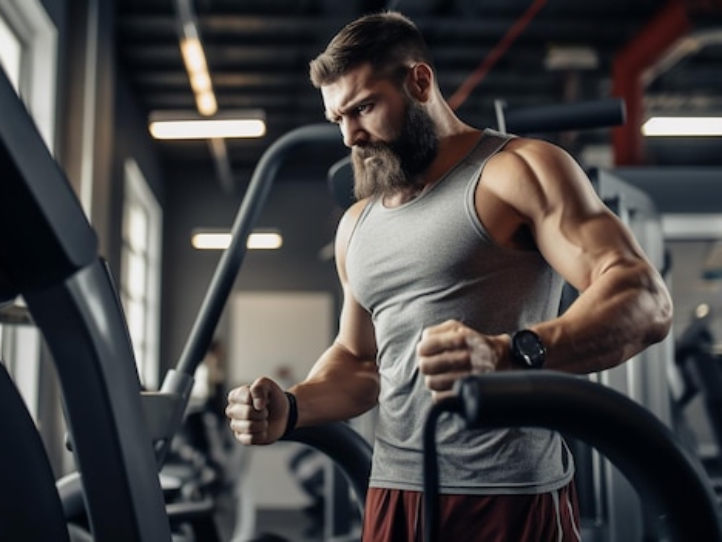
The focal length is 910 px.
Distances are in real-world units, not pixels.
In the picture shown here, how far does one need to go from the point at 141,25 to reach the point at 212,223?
3.49m

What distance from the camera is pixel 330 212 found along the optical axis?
32.8ft

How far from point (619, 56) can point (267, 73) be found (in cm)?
286

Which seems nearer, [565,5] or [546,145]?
[546,145]

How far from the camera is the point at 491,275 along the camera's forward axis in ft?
4.23

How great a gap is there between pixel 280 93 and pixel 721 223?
4.61m

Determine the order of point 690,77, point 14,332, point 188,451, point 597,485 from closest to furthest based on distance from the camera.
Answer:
point 597,485 < point 14,332 < point 188,451 < point 690,77

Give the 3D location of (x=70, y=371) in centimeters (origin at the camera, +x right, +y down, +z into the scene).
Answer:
(-29, 10, 92)

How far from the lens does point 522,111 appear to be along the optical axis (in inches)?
65.3

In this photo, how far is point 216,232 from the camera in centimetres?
883

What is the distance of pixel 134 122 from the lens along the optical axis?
758 cm

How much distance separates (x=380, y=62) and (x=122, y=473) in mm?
752

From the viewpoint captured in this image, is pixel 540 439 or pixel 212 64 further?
pixel 212 64

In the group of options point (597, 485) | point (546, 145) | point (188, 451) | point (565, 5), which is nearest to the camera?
point (546, 145)

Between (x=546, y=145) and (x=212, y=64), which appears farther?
(x=212, y=64)

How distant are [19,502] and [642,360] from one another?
2.16 m

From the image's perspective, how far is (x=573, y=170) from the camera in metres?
1.25

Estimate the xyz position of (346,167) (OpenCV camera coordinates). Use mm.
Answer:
(-28, -196, 1723)

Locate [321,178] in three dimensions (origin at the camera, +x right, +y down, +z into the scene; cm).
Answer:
(-44, -104, 1016)

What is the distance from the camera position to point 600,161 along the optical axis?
9.78 meters

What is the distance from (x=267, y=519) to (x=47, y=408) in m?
4.33

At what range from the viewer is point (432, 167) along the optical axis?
4.67 ft

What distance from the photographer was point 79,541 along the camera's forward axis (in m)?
1.82
